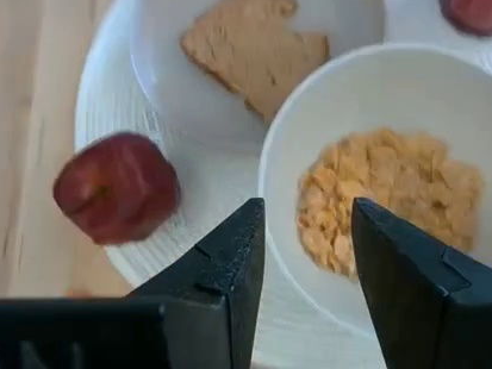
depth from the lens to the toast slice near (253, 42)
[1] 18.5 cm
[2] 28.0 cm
2
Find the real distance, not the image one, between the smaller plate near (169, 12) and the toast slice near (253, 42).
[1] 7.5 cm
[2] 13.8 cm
1
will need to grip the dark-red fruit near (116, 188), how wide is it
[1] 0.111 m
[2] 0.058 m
2
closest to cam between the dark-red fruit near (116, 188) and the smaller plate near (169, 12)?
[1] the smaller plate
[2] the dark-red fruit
2
